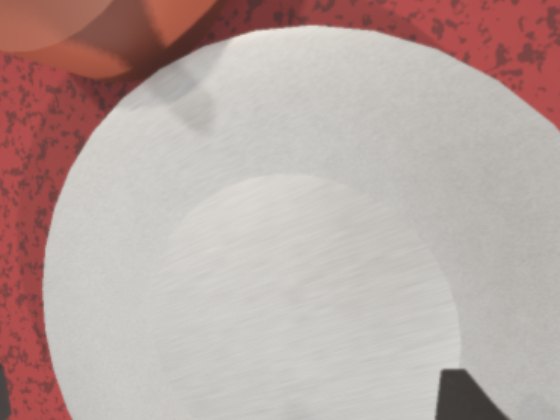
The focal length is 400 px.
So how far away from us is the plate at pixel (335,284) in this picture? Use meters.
0.150 meters
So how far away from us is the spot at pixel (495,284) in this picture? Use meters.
0.131 meters
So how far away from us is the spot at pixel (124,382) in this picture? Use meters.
0.173 meters
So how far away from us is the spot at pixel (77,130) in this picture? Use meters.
0.180 meters
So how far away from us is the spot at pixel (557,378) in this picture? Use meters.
0.124 meters
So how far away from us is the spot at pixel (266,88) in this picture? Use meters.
0.140 meters
